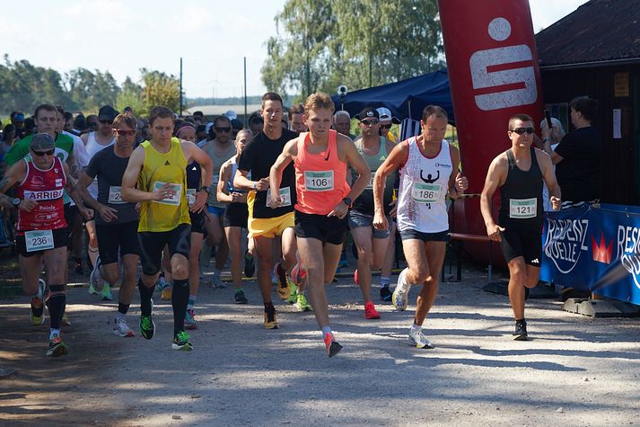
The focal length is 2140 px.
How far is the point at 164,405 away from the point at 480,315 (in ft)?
24.9

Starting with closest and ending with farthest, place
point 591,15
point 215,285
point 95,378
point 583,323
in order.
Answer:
1. point 95,378
2. point 583,323
3. point 215,285
4. point 591,15

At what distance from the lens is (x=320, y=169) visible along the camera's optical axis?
16984 mm

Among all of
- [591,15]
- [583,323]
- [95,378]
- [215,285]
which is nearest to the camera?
[95,378]

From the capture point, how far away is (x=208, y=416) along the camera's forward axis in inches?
511

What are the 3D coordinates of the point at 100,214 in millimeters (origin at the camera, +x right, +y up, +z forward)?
(-2020, -8, 19687)

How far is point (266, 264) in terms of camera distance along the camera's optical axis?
1937 cm

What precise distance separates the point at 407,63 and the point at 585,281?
51.1 metres

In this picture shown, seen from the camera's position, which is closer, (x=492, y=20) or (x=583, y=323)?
(x=583, y=323)

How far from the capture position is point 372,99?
38031 millimetres

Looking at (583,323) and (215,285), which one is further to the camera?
(215,285)

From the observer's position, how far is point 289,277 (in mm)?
22062

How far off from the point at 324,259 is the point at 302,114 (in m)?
6.81

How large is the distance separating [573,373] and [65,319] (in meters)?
7.09

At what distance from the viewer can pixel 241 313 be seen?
21.6 meters

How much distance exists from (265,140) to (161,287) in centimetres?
561

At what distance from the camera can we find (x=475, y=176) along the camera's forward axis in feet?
87.2

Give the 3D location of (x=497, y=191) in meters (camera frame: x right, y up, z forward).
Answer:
(2.14, 0.27, 25.70)

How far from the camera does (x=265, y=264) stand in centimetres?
1936

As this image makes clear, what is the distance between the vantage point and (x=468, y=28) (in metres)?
25.9

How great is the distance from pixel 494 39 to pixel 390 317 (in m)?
6.14

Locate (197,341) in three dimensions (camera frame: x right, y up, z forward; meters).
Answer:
(-1.06, -1.10, 18.47)
